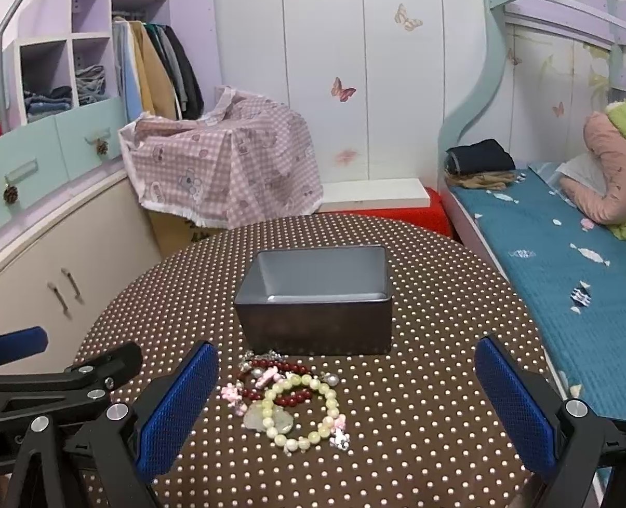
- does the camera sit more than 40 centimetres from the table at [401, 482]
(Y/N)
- N
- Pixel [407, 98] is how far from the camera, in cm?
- 145.9 centimetres
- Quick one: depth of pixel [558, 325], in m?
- 0.599 metres
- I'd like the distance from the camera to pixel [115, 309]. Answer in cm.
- 41.4 centimetres
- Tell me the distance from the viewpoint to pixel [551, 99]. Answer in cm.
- 126.2 centimetres
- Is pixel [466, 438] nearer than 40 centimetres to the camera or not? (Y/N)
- Y
